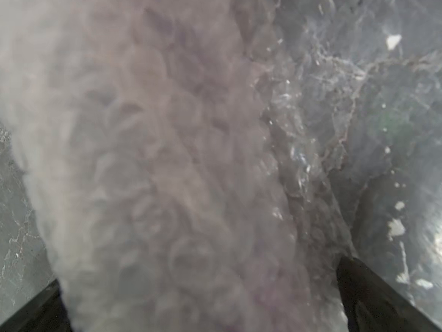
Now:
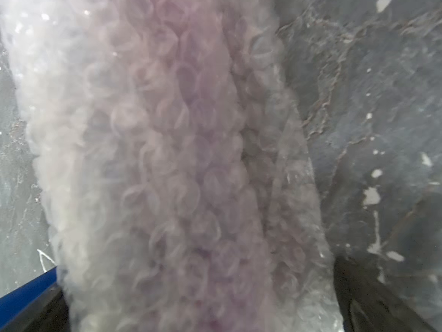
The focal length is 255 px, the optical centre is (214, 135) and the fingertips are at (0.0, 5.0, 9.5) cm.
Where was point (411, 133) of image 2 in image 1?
[431, 165]
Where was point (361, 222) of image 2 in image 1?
[388, 253]
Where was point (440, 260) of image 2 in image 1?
out of view
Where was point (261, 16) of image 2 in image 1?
[268, 54]
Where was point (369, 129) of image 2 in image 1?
[389, 163]
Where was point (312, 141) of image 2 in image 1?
[332, 178]
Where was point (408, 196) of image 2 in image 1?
[432, 225]
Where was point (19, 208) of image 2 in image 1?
out of view
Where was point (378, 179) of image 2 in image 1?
[402, 211]
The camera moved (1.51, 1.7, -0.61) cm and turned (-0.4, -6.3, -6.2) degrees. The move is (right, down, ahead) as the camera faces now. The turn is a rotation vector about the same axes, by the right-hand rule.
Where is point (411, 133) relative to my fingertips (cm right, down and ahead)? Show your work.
Same point in image 1: (431, 165)
Lens distortion: small
Corrected for the turn = (431, 165) rotated by (0.4, 6.3, 6.2) degrees = (479, 194)
Parallax in x = 479 - 411 = 68 px
Pixels from centre = 479 - 214 = 265 px
Depth = (focal length · move right - pixels from centre · move ahead) / parallax = (255 · 1.51 - 265 · (-0.61)) / 68 = (385.05 - (-161.65)) / 68 = 546.7 / 68 = 8.0 cm
Right of the camera = (x - centre x) · depth / focal length = (411 - 214) · 8.0 / 255 = 6.2 cm
Down from the camera = (y - centre y) · depth / focal length = (133 - 135) · 8.0 / 255 = -0.1 cm
Offset = (right, down, depth) - fingertips = (6.2, -0.1, 8.0) - (0.0, 5.0, 9.5) = (6.2, -5.1, -1.5) cm
Would closing now pinch that exact spot? no
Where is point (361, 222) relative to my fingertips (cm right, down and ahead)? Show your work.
Same point in image 1: (388, 253)
Lens distortion: small
Corrected for the turn = (388, 253) rotated by (0.4, 6.3, 6.2) degrees = (416, 282)
Parallax in y = 282 - 222 = 60 px
Pixels from centre = 282 - 135 = 147 px
Depth = (focal length · move down - pixels from centre · move ahead) / parallax = (255 · 1.7 - 147 · (-0.61)) / 60 = (433.5 - (-89.67)) / 60 = 523.17 / 60 = 8.7 cm
Right of the camera ≈ 5.1 cm
Down from the camera ≈ 2.8 cm
Offset = (right, down, depth) - fingertips = (5.1, 2.8, 8.7) - (0.0, 5.0, 9.5) = (5.1, -2.2, -0.8) cm
Would closing now pinch that exact spot? no
